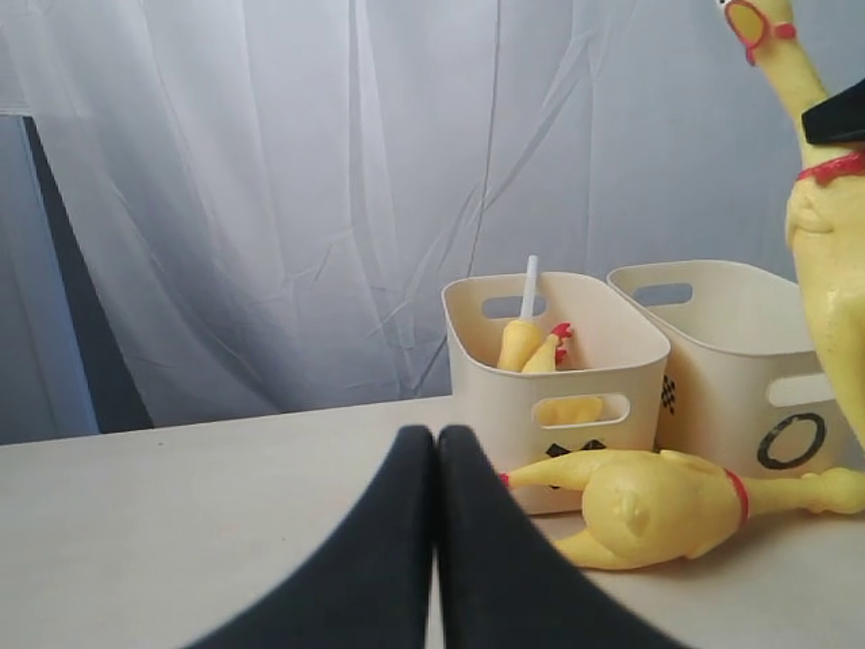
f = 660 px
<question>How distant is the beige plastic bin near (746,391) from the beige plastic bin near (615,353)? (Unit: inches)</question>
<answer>Around 5.6 inches, point to point.</answer>
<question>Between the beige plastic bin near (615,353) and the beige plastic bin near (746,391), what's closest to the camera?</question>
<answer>Looks like the beige plastic bin near (746,391).</answer>
